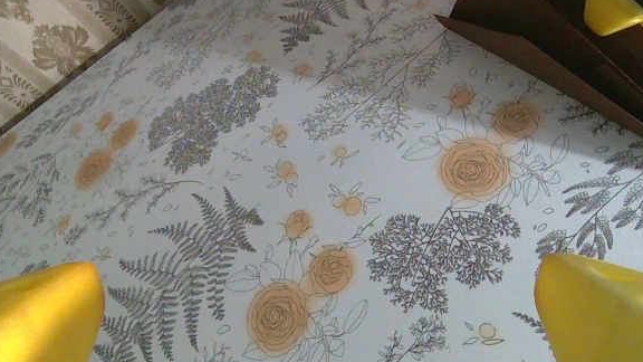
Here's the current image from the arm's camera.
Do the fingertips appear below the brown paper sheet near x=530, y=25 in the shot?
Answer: yes
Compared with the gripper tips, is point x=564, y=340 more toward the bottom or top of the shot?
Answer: bottom
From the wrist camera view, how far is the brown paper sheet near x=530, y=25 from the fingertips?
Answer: ~9.2 in
